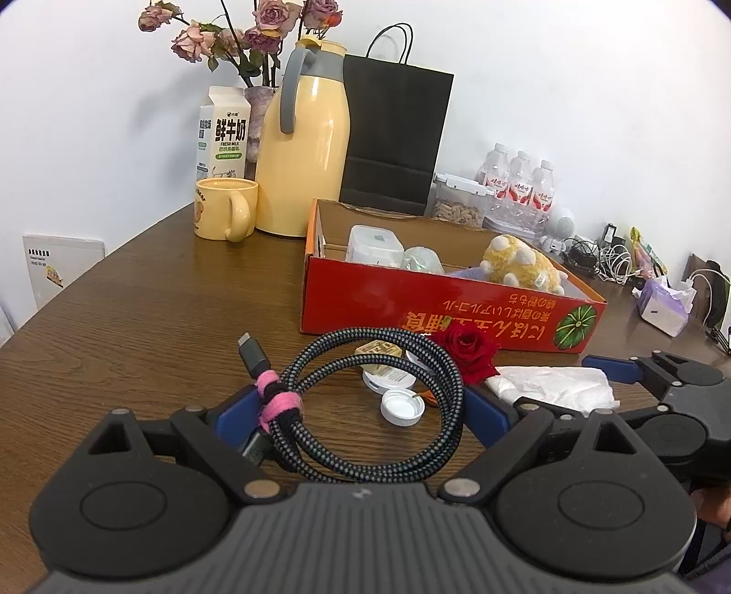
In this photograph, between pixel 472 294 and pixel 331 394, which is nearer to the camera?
pixel 331 394

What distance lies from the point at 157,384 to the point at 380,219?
1.195 ft

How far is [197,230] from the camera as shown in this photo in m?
0.452

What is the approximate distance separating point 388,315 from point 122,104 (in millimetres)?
848

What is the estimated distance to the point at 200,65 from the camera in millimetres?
561

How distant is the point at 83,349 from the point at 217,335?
0.405ft

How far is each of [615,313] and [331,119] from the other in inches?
23.44

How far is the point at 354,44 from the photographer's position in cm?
56.6

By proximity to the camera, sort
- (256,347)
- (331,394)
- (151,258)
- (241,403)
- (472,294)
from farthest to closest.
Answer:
(151,258), (472,294), (331,394), (256,347), (241,403)

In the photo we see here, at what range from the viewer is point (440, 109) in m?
0.539

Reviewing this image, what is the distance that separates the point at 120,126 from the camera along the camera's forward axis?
0.600 metres

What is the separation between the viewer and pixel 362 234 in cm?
29.3

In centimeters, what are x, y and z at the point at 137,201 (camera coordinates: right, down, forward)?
(-57.2, -26.3, 69.9)

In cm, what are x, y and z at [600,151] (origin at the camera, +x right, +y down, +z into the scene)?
(62.1, -40.6, 66.9)

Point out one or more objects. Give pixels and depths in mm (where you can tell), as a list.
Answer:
- worktop (136, 320): 262 mm
- coiled cable (365, 402)

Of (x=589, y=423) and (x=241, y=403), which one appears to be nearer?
(x=589, y=423)

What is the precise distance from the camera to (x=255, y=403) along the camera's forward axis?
0.133m

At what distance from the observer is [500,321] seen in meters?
0.304
